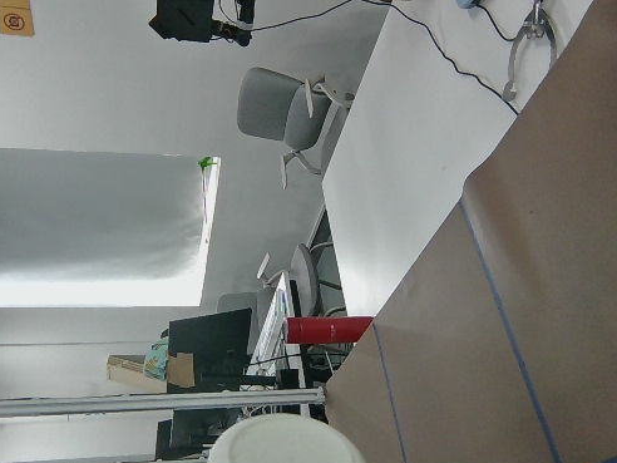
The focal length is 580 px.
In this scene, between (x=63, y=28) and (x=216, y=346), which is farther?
(x=63, y=28)

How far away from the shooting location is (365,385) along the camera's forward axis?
1.226 meters

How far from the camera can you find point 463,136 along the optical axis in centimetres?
106.6

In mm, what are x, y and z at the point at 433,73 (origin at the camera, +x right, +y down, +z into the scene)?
(250, -318, 1180)

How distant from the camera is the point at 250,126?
9.386 ft

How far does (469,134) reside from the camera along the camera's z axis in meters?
1.048

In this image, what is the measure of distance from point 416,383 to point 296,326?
1.474 feet

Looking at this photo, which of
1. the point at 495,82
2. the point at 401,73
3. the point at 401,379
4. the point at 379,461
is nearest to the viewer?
the point at 495,82

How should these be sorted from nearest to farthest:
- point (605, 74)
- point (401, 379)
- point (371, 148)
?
point (605, 74), point (401, 379), point (371, 148)

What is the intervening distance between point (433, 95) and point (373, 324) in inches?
18.80

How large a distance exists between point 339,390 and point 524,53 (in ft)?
2.813

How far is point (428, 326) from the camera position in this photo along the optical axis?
3.176ft

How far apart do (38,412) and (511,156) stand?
115.7 cm

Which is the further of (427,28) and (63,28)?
(63,28)

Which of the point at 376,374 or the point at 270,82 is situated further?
the point at 270,82

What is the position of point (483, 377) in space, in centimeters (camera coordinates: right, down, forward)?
(23.9, 20.0, 81.0)

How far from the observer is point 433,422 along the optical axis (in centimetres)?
94.5

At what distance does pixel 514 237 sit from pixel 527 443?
0.825 feet

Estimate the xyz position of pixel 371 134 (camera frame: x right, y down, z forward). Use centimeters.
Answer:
(16.1, -24.7, 149.4)

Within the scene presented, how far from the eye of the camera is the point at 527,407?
2.365ft

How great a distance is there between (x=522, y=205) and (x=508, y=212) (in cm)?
2.8

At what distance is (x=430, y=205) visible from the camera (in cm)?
118.3

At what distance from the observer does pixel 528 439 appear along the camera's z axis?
28.26 inches
